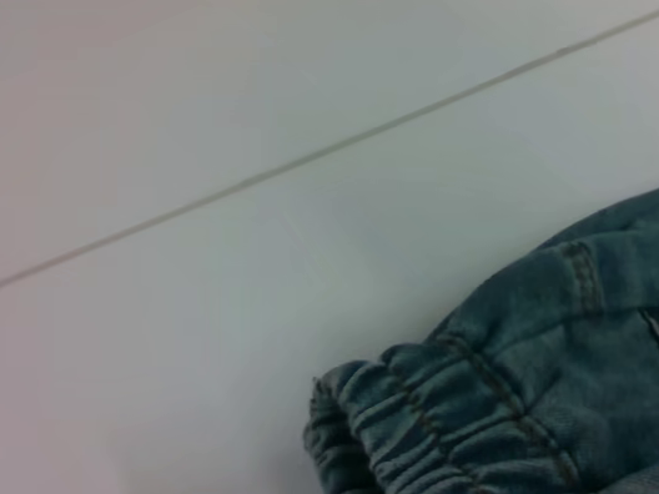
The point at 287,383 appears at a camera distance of 27.6 centimetres.
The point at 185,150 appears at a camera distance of 36.2 centimetres.
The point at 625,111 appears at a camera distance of 37.6 centimetres.
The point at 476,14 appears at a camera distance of 43.3 centimetres.
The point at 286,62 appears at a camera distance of 40.4 centimetres.
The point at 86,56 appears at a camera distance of 41.0 centimetres.
